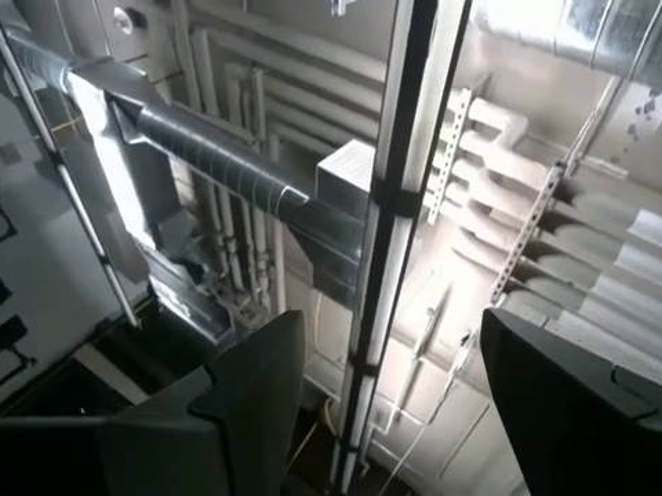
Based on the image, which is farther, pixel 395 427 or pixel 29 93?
pixel 395 427

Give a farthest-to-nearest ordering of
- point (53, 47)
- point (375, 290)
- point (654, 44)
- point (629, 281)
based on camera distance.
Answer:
1. point (53, 47)
2. point (375, 290)
3. point (629, 281)
4. point (654, 44)

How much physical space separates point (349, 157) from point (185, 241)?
2.600m

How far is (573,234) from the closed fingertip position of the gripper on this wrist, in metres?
1.728

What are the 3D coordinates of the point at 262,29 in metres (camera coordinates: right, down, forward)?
(-0.357, -1.156, 2.388)

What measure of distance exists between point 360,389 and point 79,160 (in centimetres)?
316.7

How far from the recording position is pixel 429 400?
3.460 metres

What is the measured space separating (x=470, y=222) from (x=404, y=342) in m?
1.605

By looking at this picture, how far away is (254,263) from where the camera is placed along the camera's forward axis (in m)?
4.016

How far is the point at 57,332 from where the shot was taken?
4.911 m

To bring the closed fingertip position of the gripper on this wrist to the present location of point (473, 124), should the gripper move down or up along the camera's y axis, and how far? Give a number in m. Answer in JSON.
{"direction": "up", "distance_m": 0.565}

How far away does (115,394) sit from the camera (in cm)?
519.6

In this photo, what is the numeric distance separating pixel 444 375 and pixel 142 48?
3.112m

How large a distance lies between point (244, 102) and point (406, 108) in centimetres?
169.3

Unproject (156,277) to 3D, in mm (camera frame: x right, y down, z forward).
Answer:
(-1960, 336, 5168)

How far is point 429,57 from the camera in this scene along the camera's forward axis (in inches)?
49.37

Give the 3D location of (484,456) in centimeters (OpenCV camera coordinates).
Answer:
(121.8, 165.3, 342.4)

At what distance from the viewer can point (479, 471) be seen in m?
3.589

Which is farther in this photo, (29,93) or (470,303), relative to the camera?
(29,93)

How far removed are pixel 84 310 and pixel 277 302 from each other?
2.401 metres

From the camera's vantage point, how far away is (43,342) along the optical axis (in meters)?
4.821

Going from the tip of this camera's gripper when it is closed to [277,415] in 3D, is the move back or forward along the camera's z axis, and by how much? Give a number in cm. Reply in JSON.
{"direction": "back", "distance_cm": 2.8}

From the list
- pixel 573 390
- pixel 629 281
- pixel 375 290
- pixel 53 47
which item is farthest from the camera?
pixel 53 47

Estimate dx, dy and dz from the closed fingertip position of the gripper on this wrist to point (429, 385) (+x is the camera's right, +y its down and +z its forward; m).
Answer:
(0.739, 1.028, 3.247)

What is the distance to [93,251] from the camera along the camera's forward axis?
4.757m

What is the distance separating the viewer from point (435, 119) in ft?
4.591
